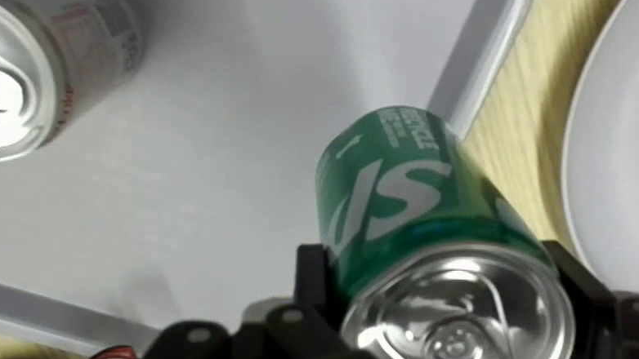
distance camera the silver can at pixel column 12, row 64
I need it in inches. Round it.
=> 7 inches.
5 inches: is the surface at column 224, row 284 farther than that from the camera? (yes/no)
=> yes
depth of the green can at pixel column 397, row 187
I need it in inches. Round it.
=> I'd estimate 6 inches.
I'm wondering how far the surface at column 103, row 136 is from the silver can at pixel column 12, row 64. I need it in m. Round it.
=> Roughly 0.12 meters in a straight line.
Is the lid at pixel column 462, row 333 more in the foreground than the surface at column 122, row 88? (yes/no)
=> yes
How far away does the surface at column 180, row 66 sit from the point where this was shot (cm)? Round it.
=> About 29 centimeters from the camera.
